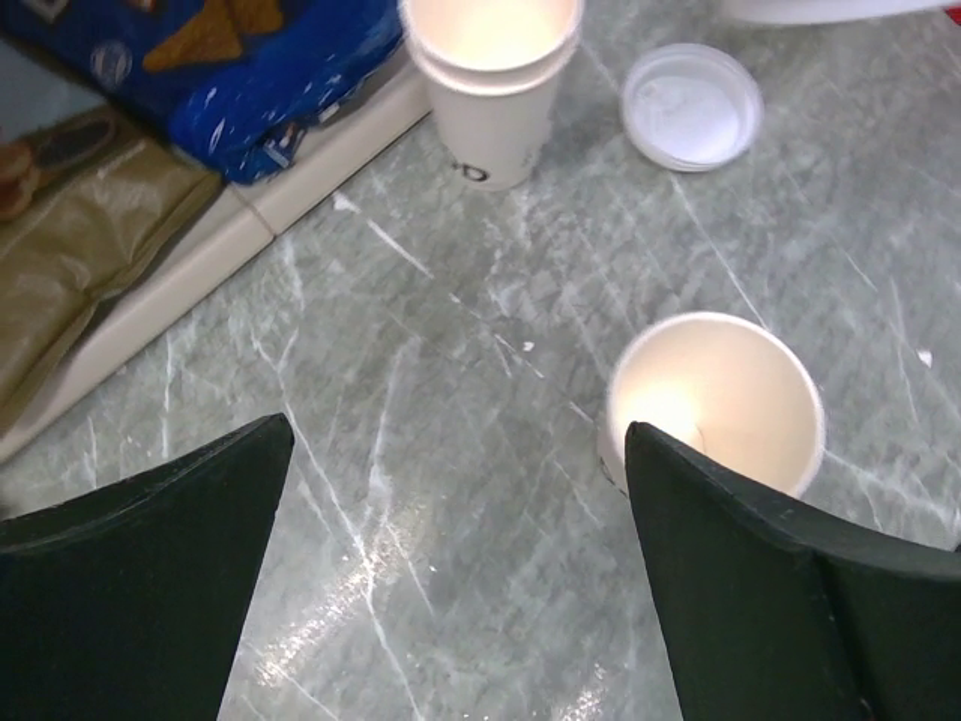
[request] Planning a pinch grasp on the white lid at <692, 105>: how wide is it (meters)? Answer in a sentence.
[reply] To grasp the white lid at <692, 105>, the gripper must open about 0.094 m.
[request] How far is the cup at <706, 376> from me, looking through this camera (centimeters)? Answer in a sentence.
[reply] Looking through the camera, the cup at <706, 376> is about 30.1 cm away.
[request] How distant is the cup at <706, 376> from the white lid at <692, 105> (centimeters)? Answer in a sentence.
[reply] The white lid at <692, 105> and the cup at <706, 376> sit about 21.2 cm from each other.
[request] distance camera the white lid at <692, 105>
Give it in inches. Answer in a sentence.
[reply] The white lid at <692, 105> is at a depth of 15.8 in.
